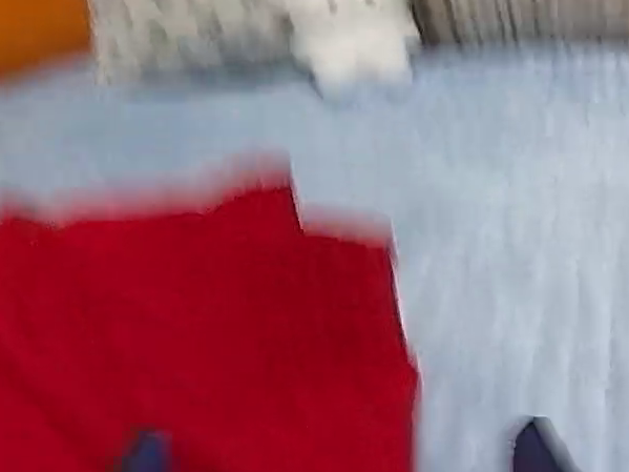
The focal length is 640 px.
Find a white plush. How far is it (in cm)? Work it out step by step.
Position in the image: (349, 3)
Opposite edges: (291, 27), (408, 7)
Size in the image = sqrt((408 - 291)**2 + (27 - 7)**2) = 119 px
Physical size ~ 12.6 cm
Distance from the camera = focal length * physical size / size in the image = 640 * 12.6 / 119 = 67.8 cm
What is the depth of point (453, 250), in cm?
38.6
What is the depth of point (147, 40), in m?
0.748
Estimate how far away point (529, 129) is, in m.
0.507
